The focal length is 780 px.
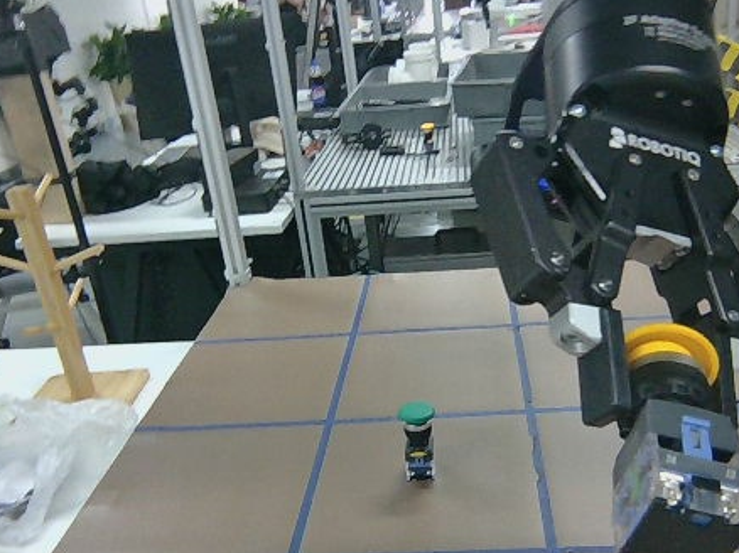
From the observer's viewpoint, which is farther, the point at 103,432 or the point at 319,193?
the point at 319,193

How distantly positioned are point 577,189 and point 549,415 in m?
0.638

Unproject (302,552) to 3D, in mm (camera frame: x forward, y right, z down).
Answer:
(734, -63, 261)

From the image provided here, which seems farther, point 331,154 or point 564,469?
point 331,154

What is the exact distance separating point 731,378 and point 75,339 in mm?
1046

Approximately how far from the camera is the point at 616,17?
32.9 cm

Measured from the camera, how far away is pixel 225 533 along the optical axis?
0.771m

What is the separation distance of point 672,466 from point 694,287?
94mm

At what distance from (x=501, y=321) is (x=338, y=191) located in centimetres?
90.1

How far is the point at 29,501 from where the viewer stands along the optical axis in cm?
91.7

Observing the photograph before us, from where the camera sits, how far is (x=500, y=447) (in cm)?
85.5

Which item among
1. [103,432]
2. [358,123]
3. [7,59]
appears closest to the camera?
[103,432]

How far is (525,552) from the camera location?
697mm

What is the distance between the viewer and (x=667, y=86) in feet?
1.034

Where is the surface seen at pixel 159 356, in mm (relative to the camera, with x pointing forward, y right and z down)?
(1291, -339, 131)

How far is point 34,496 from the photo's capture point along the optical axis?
2.992 ft

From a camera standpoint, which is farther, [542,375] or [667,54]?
[542,375]

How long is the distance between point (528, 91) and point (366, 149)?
1958 mm

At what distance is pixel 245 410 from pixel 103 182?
140.7 centimetres

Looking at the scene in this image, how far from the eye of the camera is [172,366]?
1.250 metres

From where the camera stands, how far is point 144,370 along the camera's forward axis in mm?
1239

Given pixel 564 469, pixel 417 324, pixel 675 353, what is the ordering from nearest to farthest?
pixel 675 353 → pixel 564 469 → pixel 417 324

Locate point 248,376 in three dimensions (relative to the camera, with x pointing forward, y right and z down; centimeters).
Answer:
(107.4, -16.4, 13.7)
